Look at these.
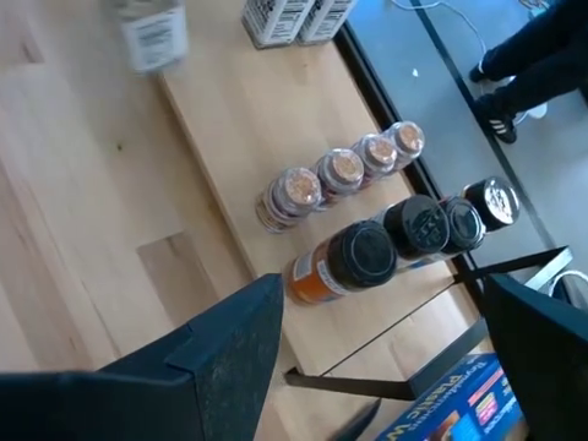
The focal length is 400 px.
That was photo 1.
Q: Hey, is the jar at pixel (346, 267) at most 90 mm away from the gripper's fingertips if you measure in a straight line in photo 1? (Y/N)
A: N
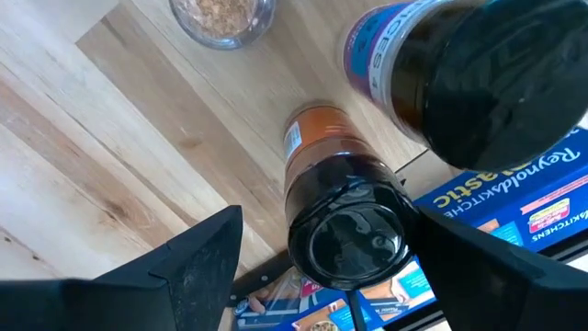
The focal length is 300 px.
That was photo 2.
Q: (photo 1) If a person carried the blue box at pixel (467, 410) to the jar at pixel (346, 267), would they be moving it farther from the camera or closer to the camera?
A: closer
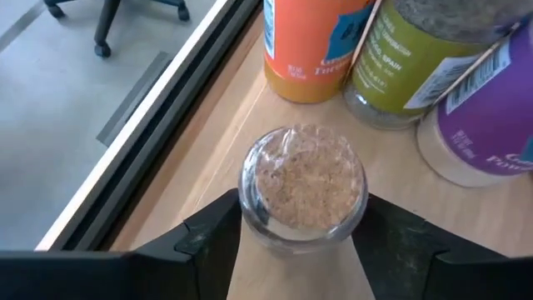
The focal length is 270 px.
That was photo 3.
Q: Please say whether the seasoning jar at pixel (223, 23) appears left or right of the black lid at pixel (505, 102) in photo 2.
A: left
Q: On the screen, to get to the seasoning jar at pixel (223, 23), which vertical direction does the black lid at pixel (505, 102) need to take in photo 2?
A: up
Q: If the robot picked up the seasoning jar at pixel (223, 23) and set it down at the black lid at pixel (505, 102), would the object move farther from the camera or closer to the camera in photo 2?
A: closer
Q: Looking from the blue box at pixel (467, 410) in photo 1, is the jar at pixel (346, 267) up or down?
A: up
